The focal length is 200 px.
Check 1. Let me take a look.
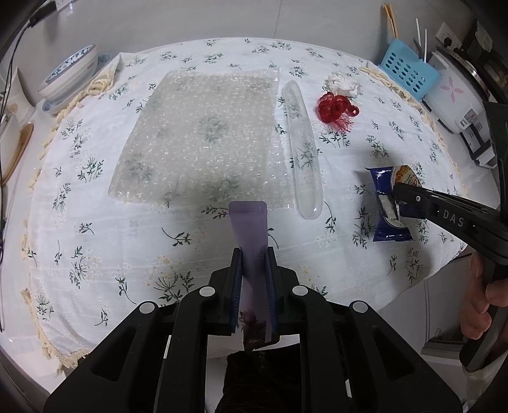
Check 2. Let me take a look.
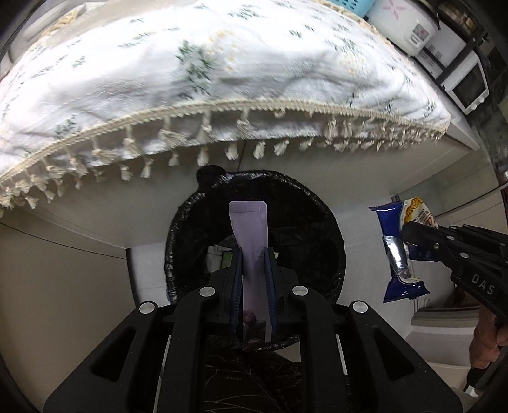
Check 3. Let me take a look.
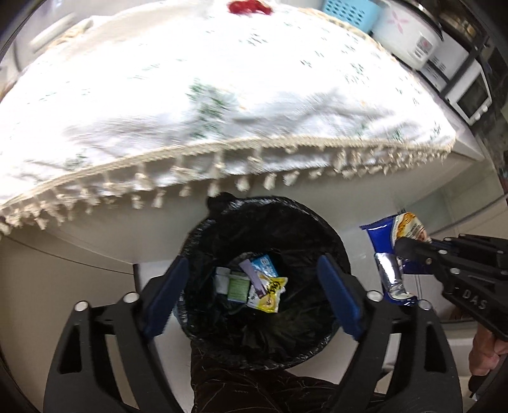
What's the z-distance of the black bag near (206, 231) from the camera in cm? 28.5
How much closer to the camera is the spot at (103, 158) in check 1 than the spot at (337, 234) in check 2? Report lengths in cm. 12.0
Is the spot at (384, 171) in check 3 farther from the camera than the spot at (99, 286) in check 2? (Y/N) N
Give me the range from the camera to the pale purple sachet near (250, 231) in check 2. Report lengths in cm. 12.7
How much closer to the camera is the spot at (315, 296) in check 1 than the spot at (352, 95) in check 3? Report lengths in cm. 5.0
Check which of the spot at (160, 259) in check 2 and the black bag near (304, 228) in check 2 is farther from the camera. spot at (160, 259) in check 2
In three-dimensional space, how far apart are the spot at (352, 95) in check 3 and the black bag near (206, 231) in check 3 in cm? 25.3
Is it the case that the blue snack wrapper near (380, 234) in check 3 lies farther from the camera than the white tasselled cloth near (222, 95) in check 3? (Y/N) Y
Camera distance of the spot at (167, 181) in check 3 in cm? 16.4
